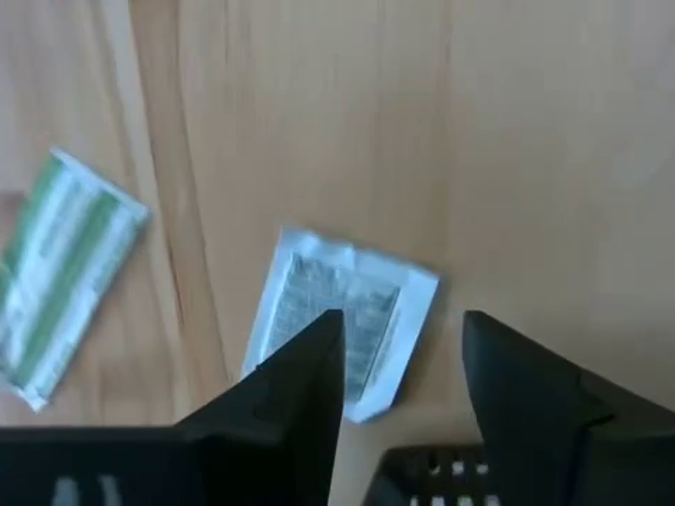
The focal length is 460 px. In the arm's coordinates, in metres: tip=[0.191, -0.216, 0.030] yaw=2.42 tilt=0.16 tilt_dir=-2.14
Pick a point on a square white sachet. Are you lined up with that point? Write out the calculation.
Square white sachet: at (367, 316)
Going straight down, the gripper lands at: (403, 297)
Offset right in the image ≈ -0.011 m
Offset up in the image ≈ -0.006 m
Image right, in the arm's axes = (cos(yaw), sin(yaw)) = (cos(2.42), sin(2.42)) = (-0.751, 0.661)
Image up, in the arm's axes = (-sin(yaw), cos(yaw)) = (-0.661, -0.751)
Move = offset right × image right + offset up × image up = -0.011 × (-0.751, 0.661) + (-0.006) × (-0.661, -0.751) = (0.012, -0.003) m
Goal = tip + move = (0.191, -0.216) + (0.012, -0.003) = (0.203, -0.219) m
Length of the move = √(0.012² + (-0.003)²) = 0.012 m
Lined up (within 0.02 m)? 0.012 < 0.02, so yes
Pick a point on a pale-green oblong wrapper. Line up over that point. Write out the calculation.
Pale-green oblong wrapper: at (49, 276)
Going straight down, the gripper lands at: (403, 297)
Offset right in the image ≈ -0.116 m
Offset up in the image ≈ 0.007 m
Image right, in the arm's axes = (cos(yaw), sin(yaw)) = (cos(2.42), sin(2.42)) = (-0.751, 0.661)
Image up, in the arm's axes = (-sin(yaw), cos(yaw)) = (-0.661, -0.751)
Move = offset right × image right + offset up × image up = -0.116 × (-0.751, 0.661) + 0.007 × (-0.661, -0.751) = (0.082, -0.082) m
Goal = tip + move = (0.191, -0.216) + (0.082, -0.082) = (0.273, -0.298) m
Length of the move = √(0.082² + (-0.082)²) = 0.116 m
Lined up to begin with (within 0.02 m)? 0.116 ≥ 0.02, so no
